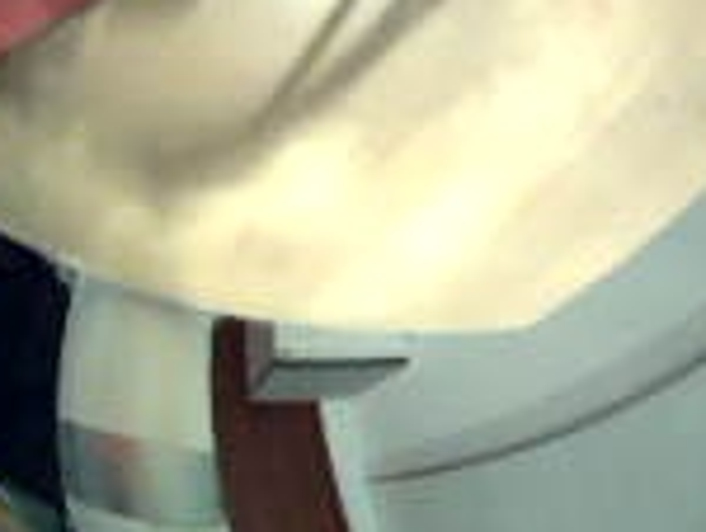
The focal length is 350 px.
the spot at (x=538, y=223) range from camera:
18.3 cm.
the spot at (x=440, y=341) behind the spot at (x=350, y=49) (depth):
104.2 cm.
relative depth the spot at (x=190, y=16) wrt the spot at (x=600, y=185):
-8.7 cm.
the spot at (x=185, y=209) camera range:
14.0 cm.
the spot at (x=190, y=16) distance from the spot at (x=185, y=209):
7.9 cm.
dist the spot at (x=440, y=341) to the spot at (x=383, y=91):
109.6 cm.
